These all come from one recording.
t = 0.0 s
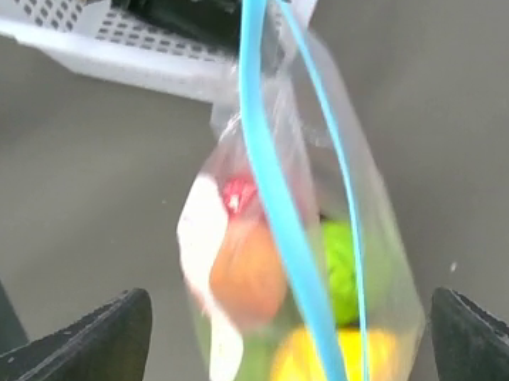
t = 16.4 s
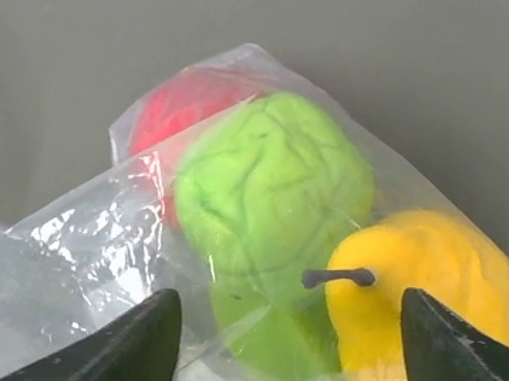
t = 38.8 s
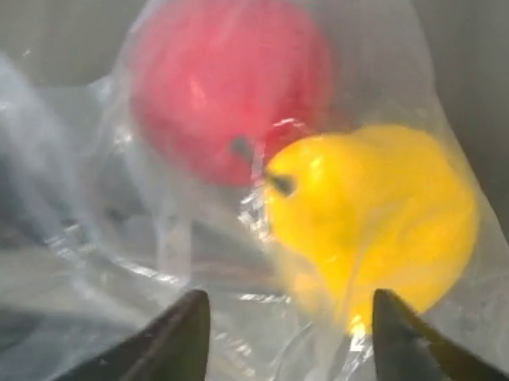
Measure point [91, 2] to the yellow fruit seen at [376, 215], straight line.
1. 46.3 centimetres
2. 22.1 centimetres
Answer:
2. 22.1 centimetres
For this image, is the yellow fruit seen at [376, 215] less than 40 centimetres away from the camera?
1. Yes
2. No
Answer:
1. Yes
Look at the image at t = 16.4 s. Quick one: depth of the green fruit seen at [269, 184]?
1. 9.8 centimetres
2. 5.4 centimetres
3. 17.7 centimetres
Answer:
3. 17.7 centimetres
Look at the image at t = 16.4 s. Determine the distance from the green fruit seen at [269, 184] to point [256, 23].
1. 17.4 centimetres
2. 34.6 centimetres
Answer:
1. 17.4 centimetres
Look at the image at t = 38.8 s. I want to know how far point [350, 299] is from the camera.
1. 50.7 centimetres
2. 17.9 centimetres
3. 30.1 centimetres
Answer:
2. 17.9 centimetres
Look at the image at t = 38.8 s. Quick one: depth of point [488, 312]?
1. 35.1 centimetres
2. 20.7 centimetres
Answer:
2. 20.7 centimetres
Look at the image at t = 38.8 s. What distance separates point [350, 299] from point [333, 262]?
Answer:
1.5 centimetres
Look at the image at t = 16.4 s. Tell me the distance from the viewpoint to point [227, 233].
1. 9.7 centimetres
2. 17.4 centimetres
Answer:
2. 17.4 centimetres
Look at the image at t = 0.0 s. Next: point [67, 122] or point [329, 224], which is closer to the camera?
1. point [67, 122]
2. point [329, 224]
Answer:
2. point [329, 224]
